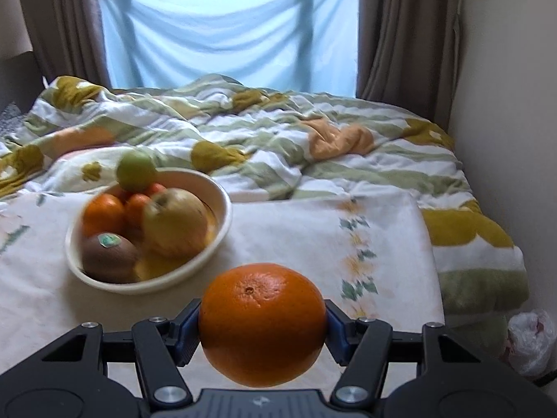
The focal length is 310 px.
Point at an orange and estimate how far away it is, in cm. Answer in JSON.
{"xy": [263, 316], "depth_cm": 10.3}
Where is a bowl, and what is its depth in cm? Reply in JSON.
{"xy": [194, 182], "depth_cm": 38.0}
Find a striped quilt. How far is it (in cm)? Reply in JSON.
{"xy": [266, 144], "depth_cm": 76.9}
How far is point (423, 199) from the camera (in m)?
0.666
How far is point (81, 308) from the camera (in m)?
0.274
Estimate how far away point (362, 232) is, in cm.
34.3
